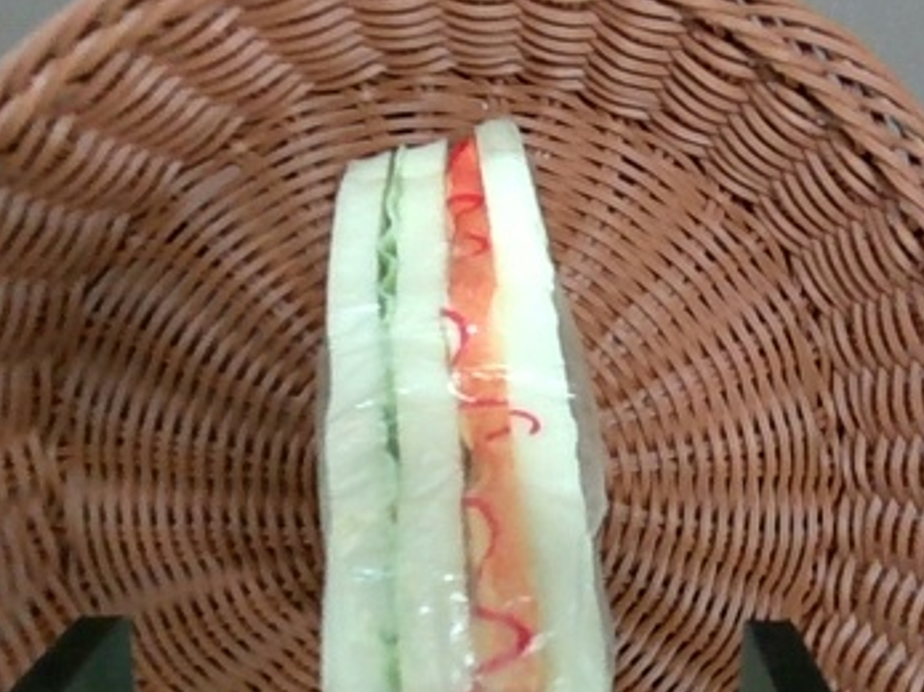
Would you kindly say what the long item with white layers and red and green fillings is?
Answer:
It looks like a sandwich in clear wrapping.
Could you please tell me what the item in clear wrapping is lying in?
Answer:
It is lying in a brown woven basket.
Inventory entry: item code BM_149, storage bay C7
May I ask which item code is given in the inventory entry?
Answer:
BM_149
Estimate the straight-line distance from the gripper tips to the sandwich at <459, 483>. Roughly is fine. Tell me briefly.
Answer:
About 3 centimetres.
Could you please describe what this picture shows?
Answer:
The picture looks down into a brown woven basket holding a wrapped sandwich with green and orange-red fillings, with two dark gripper tips at the lower edges.
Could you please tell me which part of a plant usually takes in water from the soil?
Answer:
The roots usually take in water from the soil.
